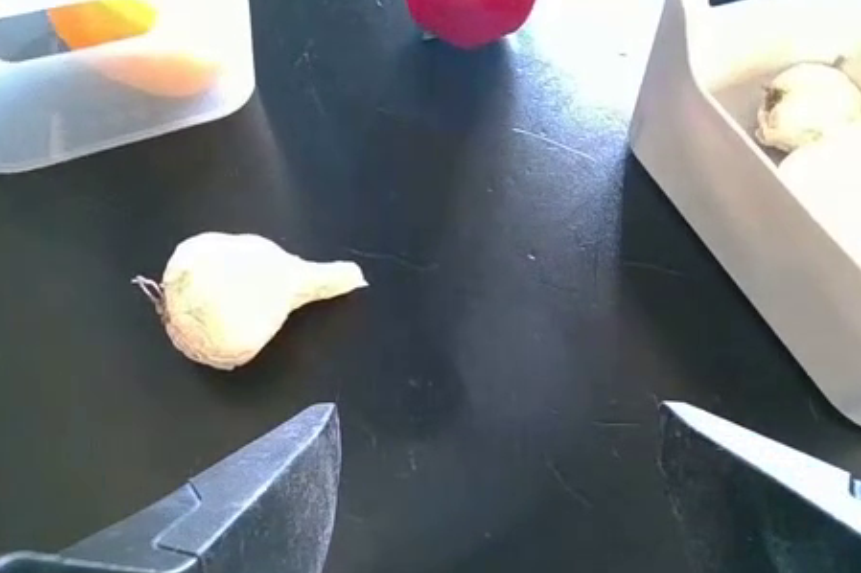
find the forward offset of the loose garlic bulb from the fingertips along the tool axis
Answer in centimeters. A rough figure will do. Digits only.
9
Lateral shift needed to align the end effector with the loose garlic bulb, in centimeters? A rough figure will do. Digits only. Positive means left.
+8
